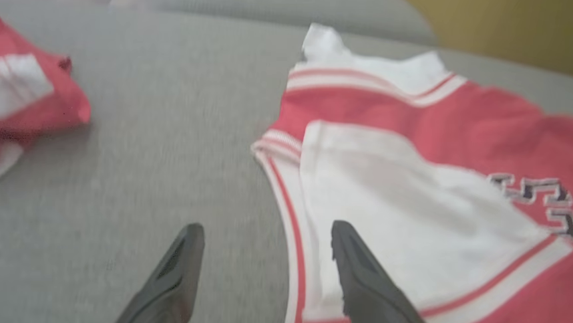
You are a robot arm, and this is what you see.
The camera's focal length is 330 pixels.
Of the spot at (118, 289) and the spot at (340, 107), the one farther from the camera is the spot at (340, 107).
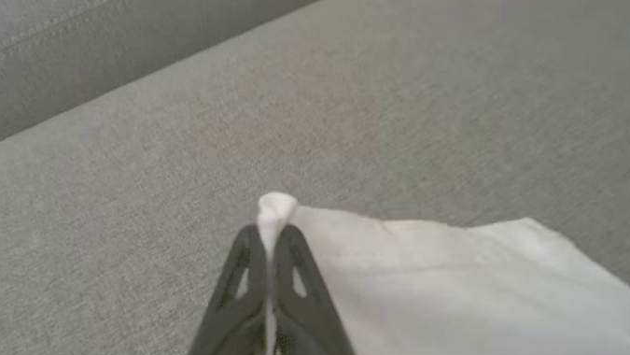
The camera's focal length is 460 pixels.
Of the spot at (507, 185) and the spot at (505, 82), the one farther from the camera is the spot at (505, 82).
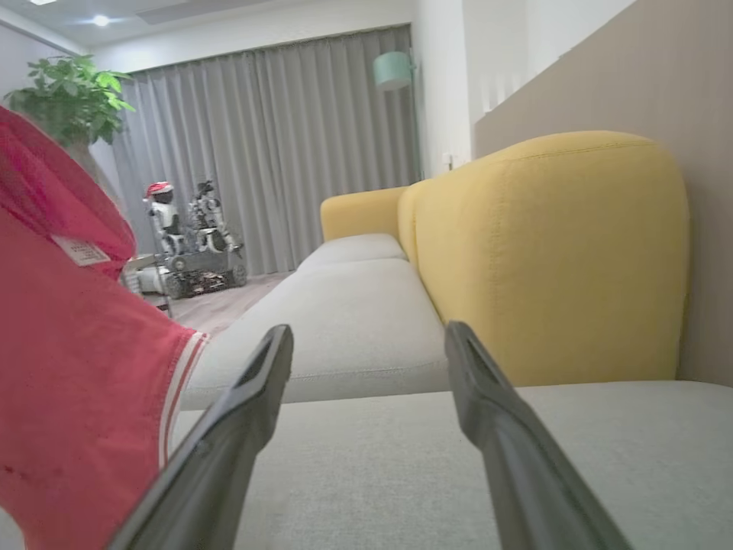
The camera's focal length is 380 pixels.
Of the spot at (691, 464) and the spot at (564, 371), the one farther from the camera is the spot at (564, 371).
